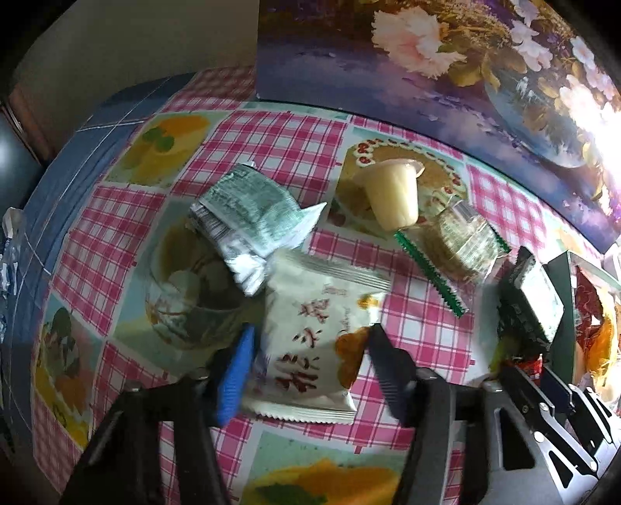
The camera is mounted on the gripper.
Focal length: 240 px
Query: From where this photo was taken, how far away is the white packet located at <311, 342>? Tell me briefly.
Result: About 10.7 cm from the camera.
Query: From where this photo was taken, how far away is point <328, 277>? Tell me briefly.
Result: About 11.8 cm from the camera.
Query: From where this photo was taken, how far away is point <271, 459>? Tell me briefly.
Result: About 10.1 cm from the camera.
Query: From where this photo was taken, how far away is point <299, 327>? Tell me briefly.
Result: About 10.8 cm from the camera.
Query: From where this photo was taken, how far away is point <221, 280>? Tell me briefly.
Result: About 13.9 cm from the camera.
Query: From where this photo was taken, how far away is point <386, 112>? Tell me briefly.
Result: About 19.0 cm from the camera.
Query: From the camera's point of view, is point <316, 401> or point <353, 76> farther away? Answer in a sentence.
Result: Point <353, 76> is deeper.
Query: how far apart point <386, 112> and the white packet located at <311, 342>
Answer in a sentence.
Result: I'd say 21.7 cm.
